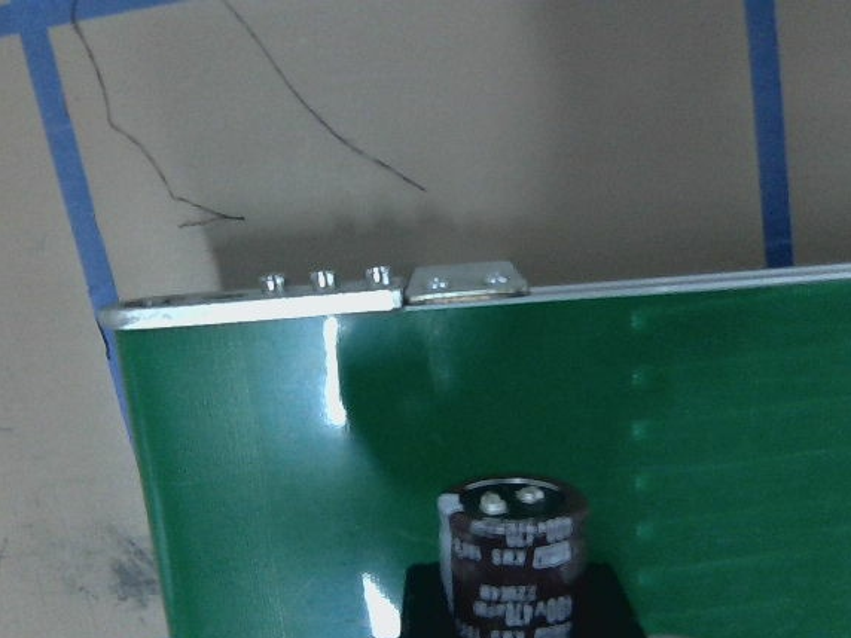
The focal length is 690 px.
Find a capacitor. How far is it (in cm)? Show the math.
Position in the image: (512, 528)
Opposite edges: (445, 594), (575, 594)
Size in the image = 575 - 445 = 130 px
Actual size ≈ 2.6 cm
Distance = focal length · actual size / size in the image = 690 · 2.6 / 130 = 13.8 cm
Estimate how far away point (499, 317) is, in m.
0.183
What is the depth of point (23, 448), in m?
0.263
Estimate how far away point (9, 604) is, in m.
0.277
